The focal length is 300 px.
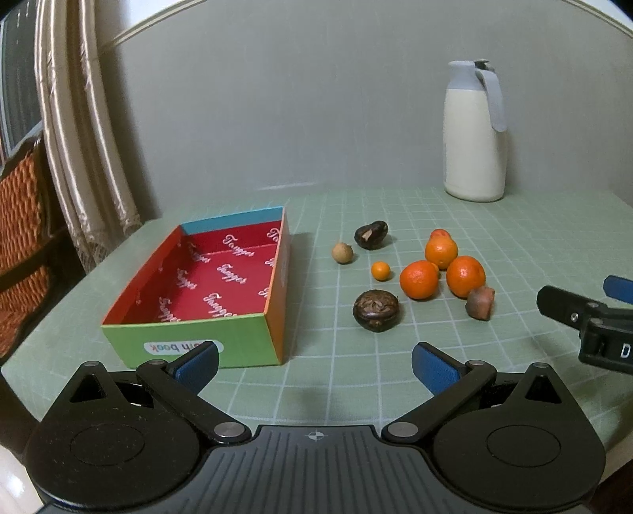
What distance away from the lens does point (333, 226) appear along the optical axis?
18.56 inches

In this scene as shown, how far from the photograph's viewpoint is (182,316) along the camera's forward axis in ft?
1.035

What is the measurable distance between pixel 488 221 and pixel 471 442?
0.459 meters

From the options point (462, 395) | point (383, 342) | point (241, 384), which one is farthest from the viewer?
point (383, 342)

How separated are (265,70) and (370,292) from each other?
1.771 feet

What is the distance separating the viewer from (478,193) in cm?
47.4

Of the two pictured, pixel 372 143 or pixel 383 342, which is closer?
pixel 383 342

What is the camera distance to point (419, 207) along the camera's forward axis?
497mm

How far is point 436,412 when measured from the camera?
0.215 ft

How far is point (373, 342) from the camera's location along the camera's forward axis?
25.1cm

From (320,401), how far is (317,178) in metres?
0.531

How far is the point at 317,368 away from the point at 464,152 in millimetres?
449

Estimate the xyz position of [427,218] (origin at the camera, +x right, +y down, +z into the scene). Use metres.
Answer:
(0.182, -0.090, 0.455)

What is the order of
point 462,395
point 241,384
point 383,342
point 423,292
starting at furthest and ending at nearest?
point 423,292 > point 383,342 > point 241,384 > point 462,395

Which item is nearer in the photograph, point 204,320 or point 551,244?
point 204,320

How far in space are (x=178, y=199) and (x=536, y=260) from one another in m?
0.785

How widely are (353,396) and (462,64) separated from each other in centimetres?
53.1

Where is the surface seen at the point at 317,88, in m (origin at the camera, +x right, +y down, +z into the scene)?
(0.004, -0.386, 0.532)

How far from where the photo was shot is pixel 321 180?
641 millimetres

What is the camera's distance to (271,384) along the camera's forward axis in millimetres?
225

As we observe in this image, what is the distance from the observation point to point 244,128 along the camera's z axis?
0.595 metres

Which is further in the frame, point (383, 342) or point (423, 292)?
point (423, 292)

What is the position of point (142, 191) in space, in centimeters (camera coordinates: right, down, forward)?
(-48.5, -22.8, 70.4)
